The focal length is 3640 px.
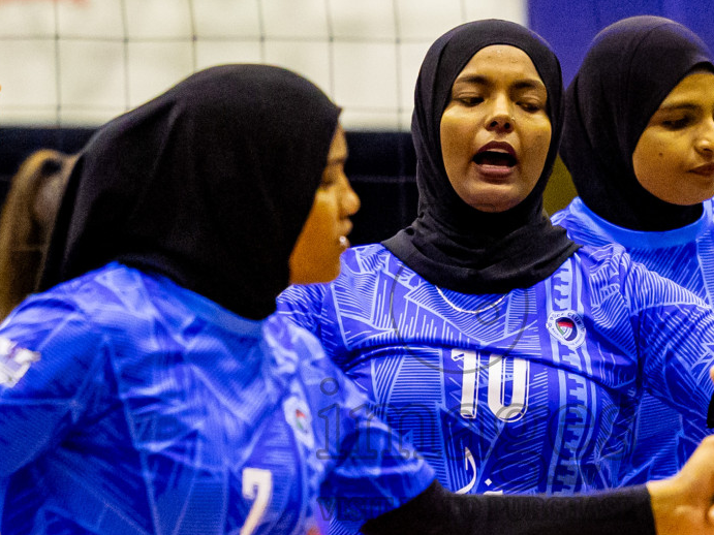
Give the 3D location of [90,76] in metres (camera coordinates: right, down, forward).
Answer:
(-1.04, -0.74, 14.24)

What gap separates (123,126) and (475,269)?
5.51ft

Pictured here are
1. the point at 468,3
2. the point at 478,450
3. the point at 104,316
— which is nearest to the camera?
the point at 104,316

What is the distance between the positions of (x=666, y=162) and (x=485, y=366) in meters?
1.18

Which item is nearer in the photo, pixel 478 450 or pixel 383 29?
pixel 478 450

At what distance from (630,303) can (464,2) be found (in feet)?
26.2

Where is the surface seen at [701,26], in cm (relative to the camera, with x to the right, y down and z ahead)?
(114, -80, 1211)

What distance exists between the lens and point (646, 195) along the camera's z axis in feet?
22.7

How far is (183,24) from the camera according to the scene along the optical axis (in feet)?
48.3

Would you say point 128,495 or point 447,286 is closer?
point 128,495

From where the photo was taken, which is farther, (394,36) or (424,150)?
(394,36)

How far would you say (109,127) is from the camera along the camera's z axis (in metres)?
4.41

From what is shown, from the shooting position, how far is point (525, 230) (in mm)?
6084

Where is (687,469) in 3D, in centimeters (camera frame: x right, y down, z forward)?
(48, 29, 528)

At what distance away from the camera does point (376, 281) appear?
5965mm

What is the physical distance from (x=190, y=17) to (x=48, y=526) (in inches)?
415

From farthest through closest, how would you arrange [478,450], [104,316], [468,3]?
[468,3], [478,450], [104,316]

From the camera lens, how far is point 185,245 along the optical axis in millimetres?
4363

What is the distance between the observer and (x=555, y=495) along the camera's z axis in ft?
16.8

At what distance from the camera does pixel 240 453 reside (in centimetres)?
433

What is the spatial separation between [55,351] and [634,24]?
3227 mm

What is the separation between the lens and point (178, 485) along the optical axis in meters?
4.21

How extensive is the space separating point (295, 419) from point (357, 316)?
4.44 feet
